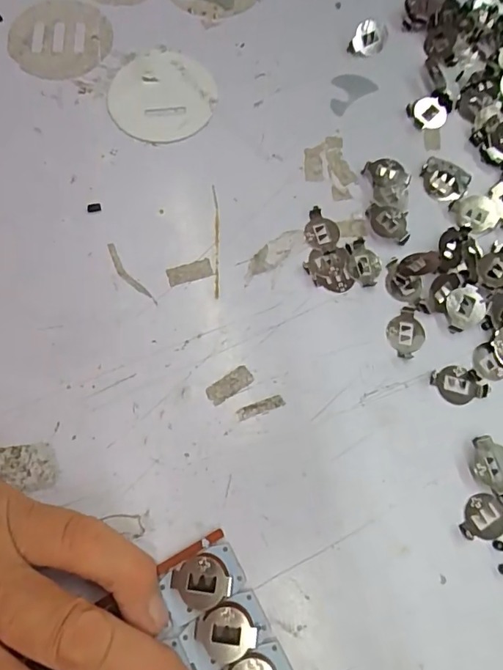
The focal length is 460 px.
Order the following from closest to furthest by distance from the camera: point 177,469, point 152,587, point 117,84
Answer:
point 152,587 → point 177,469 → point 117,84

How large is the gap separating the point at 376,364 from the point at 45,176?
0.178 meters

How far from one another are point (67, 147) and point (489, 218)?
204 millimetres

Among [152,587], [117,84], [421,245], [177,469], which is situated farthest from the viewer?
[117,84]

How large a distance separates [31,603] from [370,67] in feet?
0.915

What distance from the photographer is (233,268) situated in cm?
20.8

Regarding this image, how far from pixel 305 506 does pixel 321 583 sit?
0.027 meters

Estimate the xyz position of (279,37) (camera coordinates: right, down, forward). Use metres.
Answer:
(0.014, -0.152, 0.236)

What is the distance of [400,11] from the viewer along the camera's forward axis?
0.813 ft

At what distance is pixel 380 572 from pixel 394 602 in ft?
0.036

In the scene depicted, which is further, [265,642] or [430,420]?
[430,420]

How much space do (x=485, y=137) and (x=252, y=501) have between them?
20.2 cm

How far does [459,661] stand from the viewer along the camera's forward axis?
164 millimetres

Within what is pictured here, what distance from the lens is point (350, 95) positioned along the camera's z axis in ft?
0.778

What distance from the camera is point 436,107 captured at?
0.234 metres

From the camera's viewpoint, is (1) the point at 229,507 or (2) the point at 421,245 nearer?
(1) the point at 229,507

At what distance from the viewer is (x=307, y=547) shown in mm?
174

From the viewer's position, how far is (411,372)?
195 millimetres

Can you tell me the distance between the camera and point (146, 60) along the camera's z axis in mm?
237

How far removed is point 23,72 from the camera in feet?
0.788

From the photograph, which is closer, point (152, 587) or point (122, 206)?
point (152, 587)

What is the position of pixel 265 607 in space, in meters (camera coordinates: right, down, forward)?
(0.005, 0.099, 0.168)

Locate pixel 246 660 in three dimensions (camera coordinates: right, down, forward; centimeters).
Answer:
(-0.2, 11.1, 15.8)
